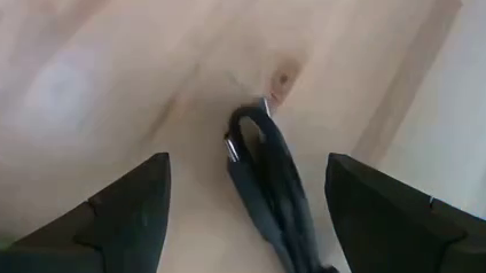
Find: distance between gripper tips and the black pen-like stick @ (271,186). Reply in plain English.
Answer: The black pen-like stick @ (271,186) sits 0.5 inches from the gripper's fingertips.
